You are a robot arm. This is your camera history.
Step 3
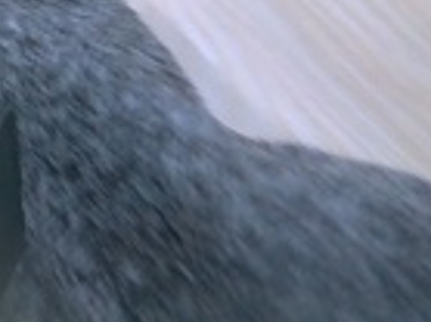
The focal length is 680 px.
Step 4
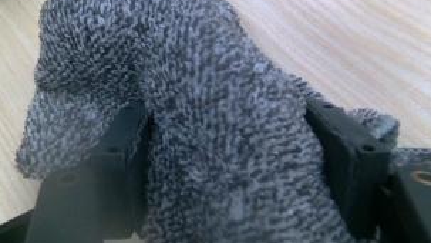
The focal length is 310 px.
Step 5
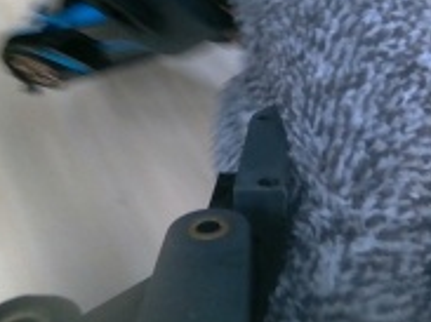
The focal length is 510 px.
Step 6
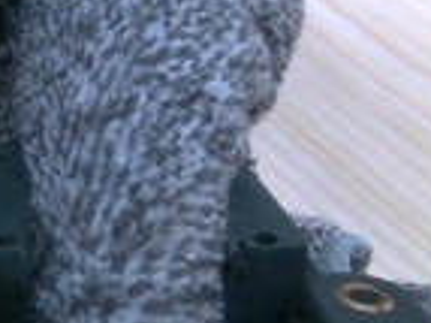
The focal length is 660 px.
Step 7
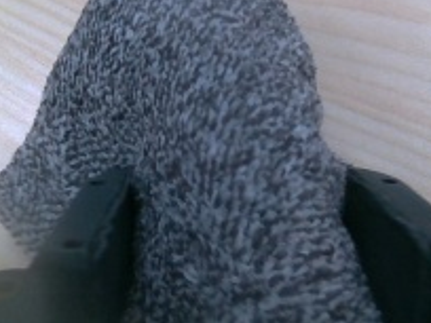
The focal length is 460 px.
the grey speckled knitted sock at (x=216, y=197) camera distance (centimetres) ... 8.0
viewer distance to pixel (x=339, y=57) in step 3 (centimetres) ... 19.3
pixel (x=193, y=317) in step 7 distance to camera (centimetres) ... 7.6
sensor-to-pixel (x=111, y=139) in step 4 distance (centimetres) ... 7.4
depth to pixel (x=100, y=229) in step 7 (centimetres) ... 7.4
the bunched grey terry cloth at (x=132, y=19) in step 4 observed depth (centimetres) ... 8.9
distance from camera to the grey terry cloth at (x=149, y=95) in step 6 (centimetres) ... 8.2
